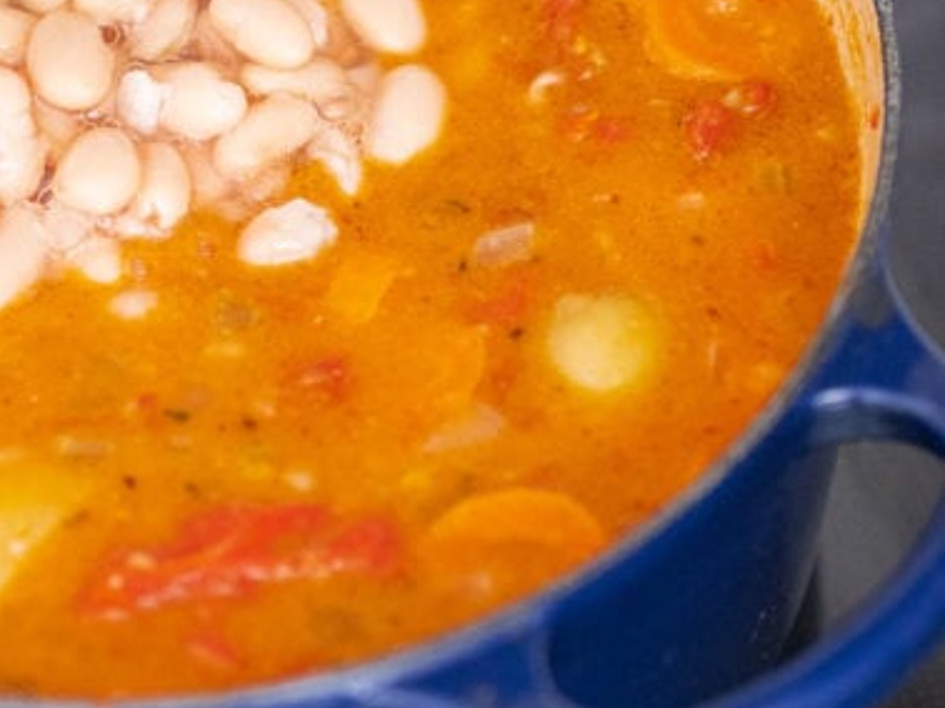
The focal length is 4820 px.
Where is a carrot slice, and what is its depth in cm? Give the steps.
Position in the image: (511, 539)
Edge pixels: (421, 551), (601, 526)
Apparent size = √((601 − 421)² + (551 − 526)²) = 182 px
Real size ≈ 2.5 cm
Depth = focal length × real size / apparent size = 4820 × 2.5 / 182 = 66.2 cm
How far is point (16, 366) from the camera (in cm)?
68.7
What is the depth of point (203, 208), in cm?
70.5
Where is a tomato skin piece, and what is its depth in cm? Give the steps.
Position in the image: (241, 556)
Edge pixels: (81, 591), (396, 529)
Apparent size = √((396 − 81)² + (591 − 529)²) = 321 px
Real size ≈ 4.4 cm
Depth = focal length × real size / apparent size = 4820 × 4.4 / 321 = 66.1 cm
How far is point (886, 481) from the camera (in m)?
0.728
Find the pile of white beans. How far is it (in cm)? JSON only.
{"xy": [88, 66], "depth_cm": 71.0}
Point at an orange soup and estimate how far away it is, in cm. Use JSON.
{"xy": [111, 173], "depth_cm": 69.8}
